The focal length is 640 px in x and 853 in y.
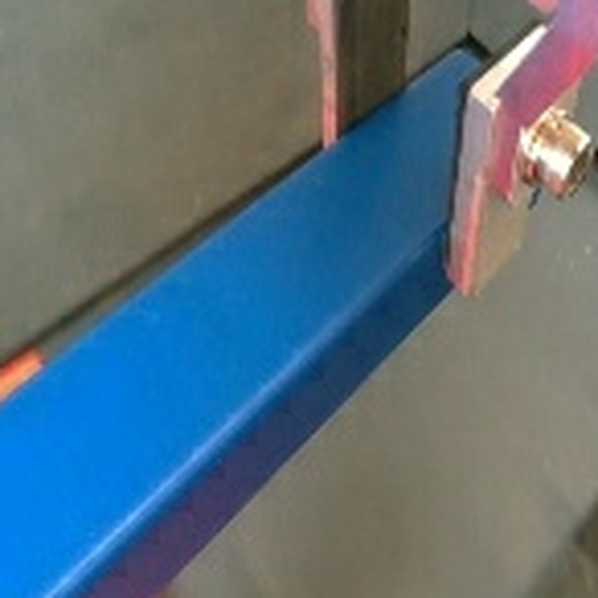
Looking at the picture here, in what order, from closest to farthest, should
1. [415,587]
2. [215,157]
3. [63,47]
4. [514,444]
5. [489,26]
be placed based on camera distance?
[415,587] → [514,444] → [63,47] → [215,157] → [489,26]

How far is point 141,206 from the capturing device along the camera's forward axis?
1.068 ft

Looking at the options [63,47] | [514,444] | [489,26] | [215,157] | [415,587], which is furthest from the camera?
[489,26]

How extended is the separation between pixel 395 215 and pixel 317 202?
18 mm

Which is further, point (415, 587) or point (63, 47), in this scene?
point (63, 47)

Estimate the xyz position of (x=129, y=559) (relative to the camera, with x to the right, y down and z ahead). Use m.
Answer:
(-0.029, 0.034, 0.113)

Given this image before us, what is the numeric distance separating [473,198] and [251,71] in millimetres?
240

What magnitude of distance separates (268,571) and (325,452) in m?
0.046

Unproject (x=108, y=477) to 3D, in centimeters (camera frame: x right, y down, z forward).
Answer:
(-3.3, 2.3, 11.6)

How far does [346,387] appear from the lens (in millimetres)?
140

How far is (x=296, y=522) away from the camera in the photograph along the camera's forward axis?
0.884ft

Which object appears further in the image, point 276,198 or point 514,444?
point 514,444

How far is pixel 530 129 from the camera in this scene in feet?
0.374

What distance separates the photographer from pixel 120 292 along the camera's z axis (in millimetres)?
330

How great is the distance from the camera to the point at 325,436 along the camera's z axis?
0.287 m

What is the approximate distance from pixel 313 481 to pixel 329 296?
15.6 cm

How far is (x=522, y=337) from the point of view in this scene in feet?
1.000

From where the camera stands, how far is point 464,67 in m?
0.170

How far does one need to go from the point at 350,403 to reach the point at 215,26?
0.159m

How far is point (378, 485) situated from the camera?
275 mm

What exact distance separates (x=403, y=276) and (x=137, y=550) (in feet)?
0.219

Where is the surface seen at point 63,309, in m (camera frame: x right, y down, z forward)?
(-0.109, 0.004, 0.315)
